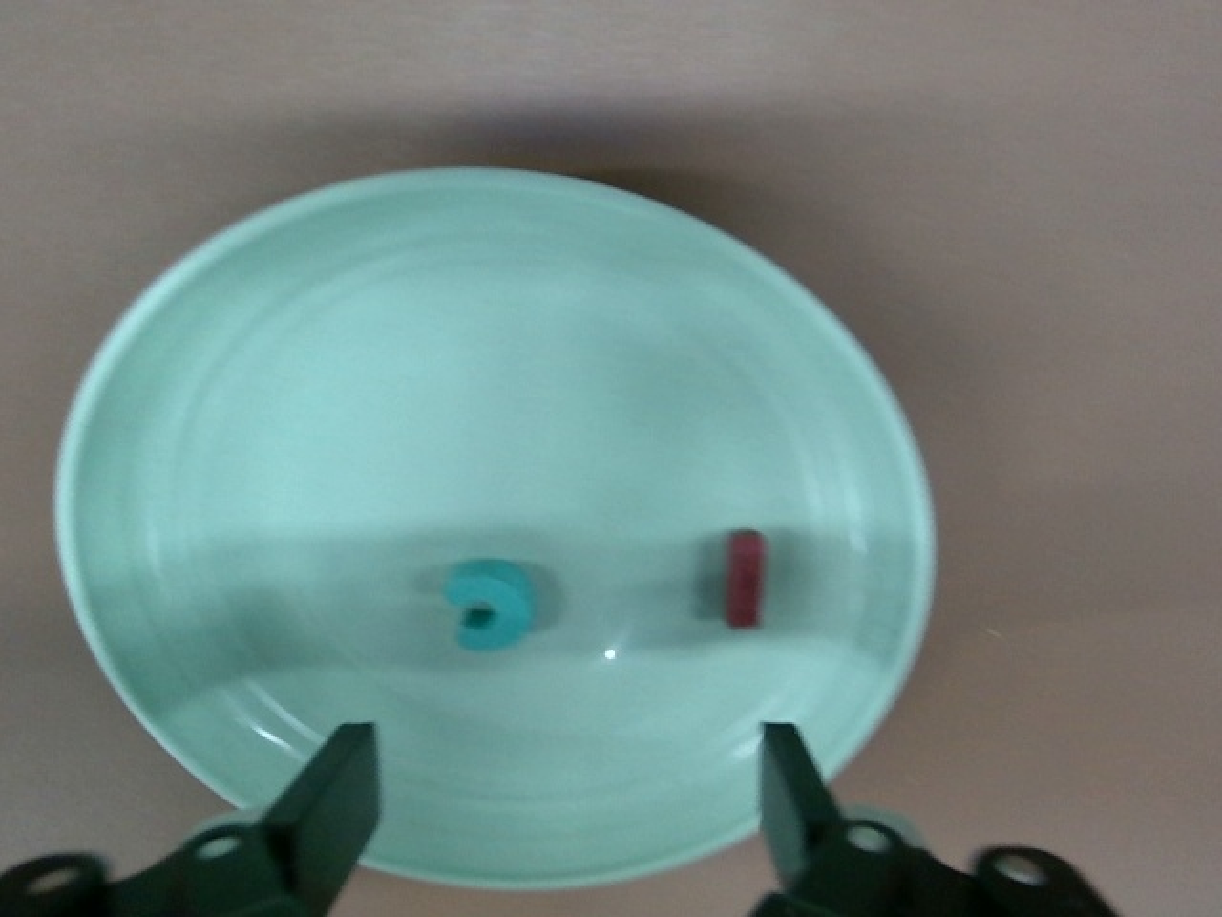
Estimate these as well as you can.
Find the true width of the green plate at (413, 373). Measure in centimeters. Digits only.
19.0
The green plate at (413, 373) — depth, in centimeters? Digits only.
16.3
